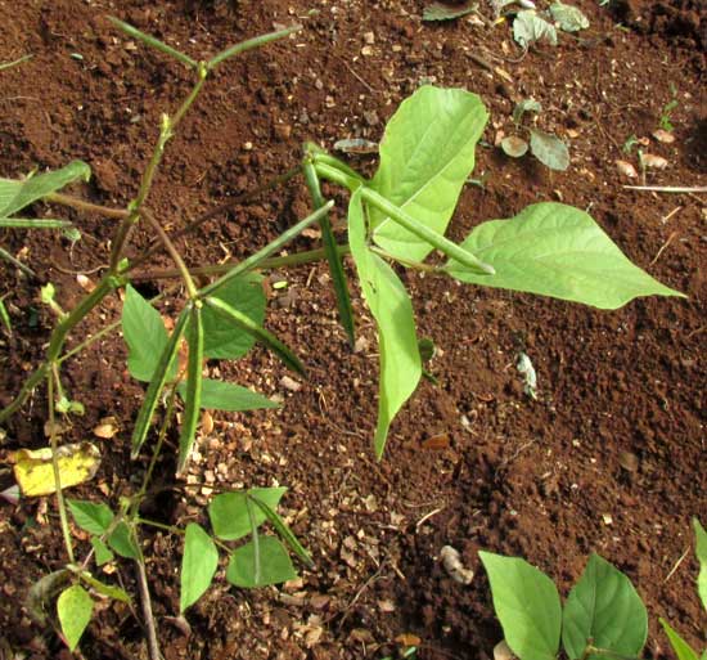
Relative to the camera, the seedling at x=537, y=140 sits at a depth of 0.575 metres.
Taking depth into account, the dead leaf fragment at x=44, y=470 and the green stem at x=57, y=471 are 0.052 metres apart.
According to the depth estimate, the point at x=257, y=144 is 0.565 metres from the camera.
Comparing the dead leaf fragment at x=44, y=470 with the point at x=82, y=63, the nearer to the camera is the dead leaf fragment at x=44, y=470.
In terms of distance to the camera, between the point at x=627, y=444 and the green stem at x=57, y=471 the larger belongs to the point at x=627, y=444.
